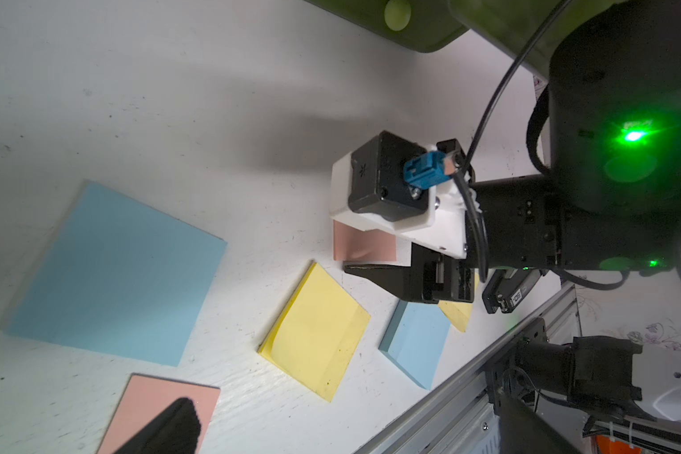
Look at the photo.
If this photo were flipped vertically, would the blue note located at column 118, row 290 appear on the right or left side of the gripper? left
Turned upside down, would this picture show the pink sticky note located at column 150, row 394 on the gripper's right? yes
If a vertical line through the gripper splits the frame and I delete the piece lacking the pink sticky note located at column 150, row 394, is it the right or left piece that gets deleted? right
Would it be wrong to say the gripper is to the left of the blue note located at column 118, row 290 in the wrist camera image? yes
